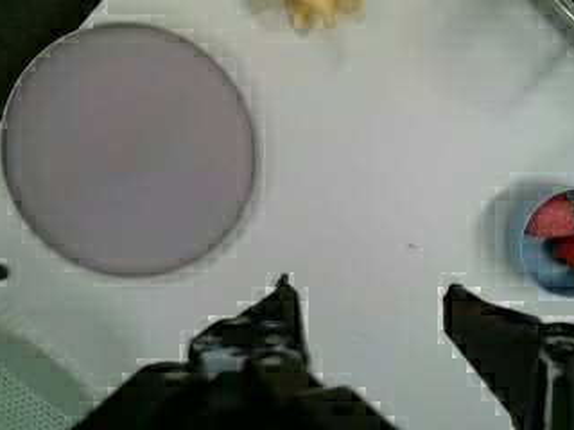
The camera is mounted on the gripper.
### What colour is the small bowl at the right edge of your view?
The small bowl is blue.

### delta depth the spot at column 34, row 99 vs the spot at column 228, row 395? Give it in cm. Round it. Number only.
37

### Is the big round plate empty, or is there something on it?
The big round plate is empty.

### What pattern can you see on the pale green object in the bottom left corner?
Rows of small dots or holes

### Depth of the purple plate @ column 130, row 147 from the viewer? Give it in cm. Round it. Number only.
50

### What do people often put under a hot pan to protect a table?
A trivet or heatproof mat

